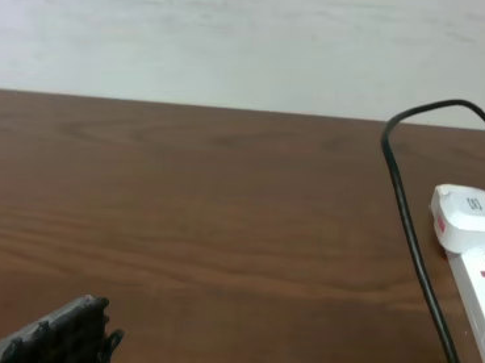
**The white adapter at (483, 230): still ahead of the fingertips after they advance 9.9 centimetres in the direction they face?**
Yes.

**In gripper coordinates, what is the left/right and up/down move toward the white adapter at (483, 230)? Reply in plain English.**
To center the white adapter at (483, 230) on the tool axis, the gripper moves 13.5 centimetres right and 10.4 centimetres down.

